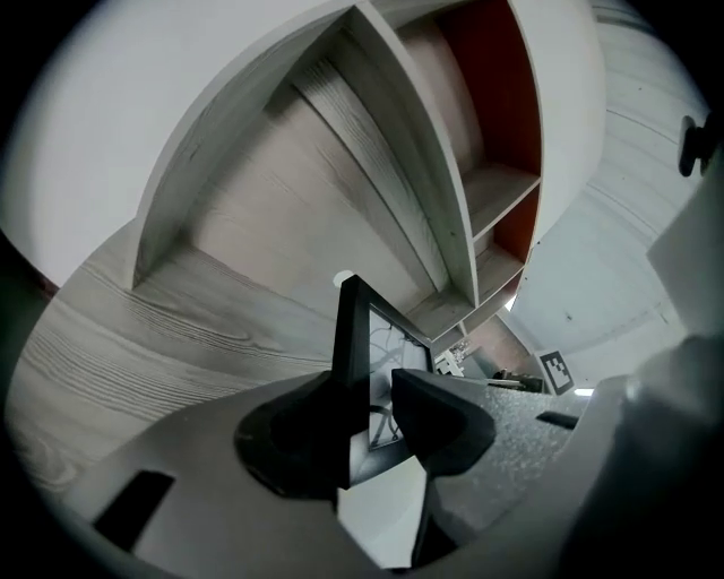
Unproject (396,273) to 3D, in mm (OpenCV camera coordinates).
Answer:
(83, -42, 429)

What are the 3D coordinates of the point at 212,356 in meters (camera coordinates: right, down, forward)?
(-0.183, 0.081, 0.159)

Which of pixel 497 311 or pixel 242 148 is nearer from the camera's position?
pixel 242 148

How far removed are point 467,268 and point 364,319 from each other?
12.01 inches

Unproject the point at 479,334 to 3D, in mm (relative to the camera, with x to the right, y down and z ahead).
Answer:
(2282, 885, 2956)

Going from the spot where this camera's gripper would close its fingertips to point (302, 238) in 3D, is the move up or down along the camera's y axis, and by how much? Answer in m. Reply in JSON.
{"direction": "up", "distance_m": 0.144}

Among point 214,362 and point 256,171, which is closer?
point 214,362

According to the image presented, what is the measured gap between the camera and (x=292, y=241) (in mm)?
281

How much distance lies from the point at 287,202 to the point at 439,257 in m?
0.37

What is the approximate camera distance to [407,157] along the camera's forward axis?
0.21 meters

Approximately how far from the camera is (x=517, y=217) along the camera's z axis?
332 mm

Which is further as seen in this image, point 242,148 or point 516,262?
point 516,262

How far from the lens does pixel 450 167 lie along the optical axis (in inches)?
5.91

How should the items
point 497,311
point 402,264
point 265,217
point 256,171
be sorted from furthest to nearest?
point 497,311
point 402,264
point 265,217
point 256,171

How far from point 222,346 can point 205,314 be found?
49 mm

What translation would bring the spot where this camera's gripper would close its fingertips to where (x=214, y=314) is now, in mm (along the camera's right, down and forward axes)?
(-215, -18, 82)

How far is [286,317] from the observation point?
317mm

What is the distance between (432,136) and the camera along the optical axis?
129 mm

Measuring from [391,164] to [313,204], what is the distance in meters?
0.14

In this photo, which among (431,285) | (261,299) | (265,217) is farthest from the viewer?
(431,285)

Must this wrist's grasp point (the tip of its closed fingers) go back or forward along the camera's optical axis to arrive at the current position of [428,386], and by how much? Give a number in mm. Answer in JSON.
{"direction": "back", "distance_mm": 37}

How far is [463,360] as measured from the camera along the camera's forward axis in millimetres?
2159

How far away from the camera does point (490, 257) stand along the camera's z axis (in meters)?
0.49

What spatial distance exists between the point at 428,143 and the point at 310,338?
1.216ft

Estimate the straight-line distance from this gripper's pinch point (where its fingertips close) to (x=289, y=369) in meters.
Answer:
0.20

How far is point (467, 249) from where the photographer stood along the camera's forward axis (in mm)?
258

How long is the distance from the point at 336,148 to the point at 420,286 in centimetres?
41.7
